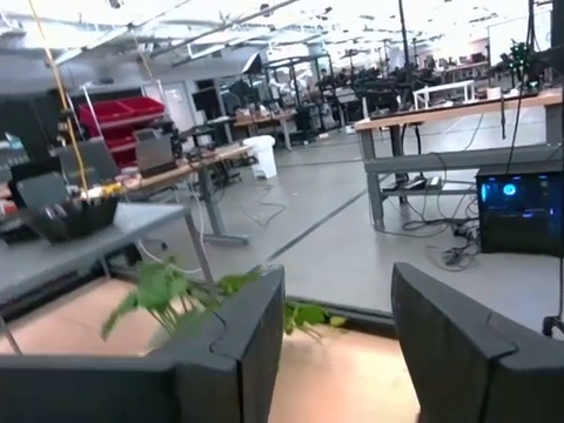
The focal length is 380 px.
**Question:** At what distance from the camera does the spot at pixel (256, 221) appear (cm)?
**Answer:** 366.0 cm.

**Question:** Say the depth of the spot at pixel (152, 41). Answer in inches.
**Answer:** 195.2 in.

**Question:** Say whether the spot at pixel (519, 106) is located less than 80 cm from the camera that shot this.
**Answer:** Nope.

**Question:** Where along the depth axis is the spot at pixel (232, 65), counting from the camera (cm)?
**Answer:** 550.3 cm.

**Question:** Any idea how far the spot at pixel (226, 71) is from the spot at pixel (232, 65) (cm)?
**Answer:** 12.7 cm.

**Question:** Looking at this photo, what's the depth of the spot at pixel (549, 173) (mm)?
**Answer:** 1838 mm.

